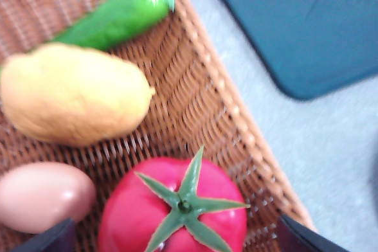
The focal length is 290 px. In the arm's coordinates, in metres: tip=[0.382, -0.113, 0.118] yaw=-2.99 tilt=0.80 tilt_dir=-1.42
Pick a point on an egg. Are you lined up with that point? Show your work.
Egg: pixel (40, 196)
Where the gripper would land if it went straight down: (179, 230)
Error right in the image ≈ -0.080 m
Error up in the image ≈ 0.025 m
Image right, in the arm's axes = (cos(yaw), sin(yaw)) = (cos(-2.99), sin(-2.99)) = (-0.989, -0.151)
Image up, in the arm's axes = (-sin(yaw), cos(yaw)) = (0.151, -0.989)
Move = error right × image right + error up × image up = -0.080 × (-0.989, -0.151) + 0.025 × (0.151, -0.989) = (0.083, -0.013) m
Target = tip + move = (0.382, -0.113) + (0.083, -0.013) = (0.465, -0.126) m
Distance to move = √(0.083² + (-0.013)²) = 0.084 m
Lined up (within 0.02 m)? 0.084 ≥ 0.02, so no
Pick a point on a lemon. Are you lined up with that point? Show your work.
Lemon: pixel (72, 97)
Where the gripper would land if it went straight down: (179, 230)
Error right in the image ≈ -0.063 m
Error up in the image ≈ 0.080 m
Image right, in the arm's axes = (cos(yaw), sin(yaw)) = (cos(-2.99), sin(-2.99)) = (-0.989, -0.151)
Image up, in the arm's axes = (-sin(yaw), cos(yaw)) = (0.151, -0.989)
Move = error right × image right + error up × image up = -0.063 × (-0.989, -0.151) + 0.080 × (0.151, -0.989) = (0.074, -0.070) m
Target = tip + move = (0.382, -0.113) + (0.074, -0.070) = (0.456, -0.183) m
Distance to move = √(0.074² + (-0.070)²) = 0.102 m
Lined up (within 0.02 m)? 0.102 ≥ 0.02, so no
